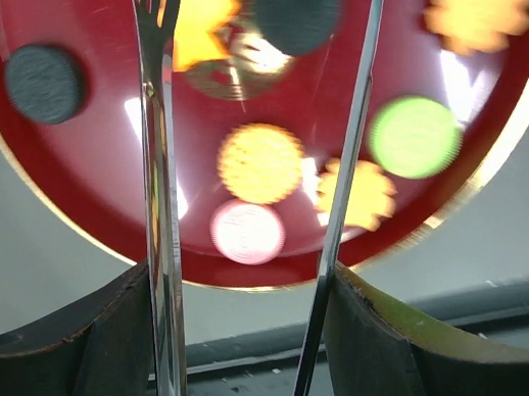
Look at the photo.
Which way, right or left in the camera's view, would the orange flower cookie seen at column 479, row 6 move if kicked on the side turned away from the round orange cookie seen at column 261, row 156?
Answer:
Left.
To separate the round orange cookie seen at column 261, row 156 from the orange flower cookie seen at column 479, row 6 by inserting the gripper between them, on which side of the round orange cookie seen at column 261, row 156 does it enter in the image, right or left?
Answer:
Right.
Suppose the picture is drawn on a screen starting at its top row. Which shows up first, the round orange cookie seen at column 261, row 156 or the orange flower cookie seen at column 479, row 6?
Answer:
The orange flower cookie.
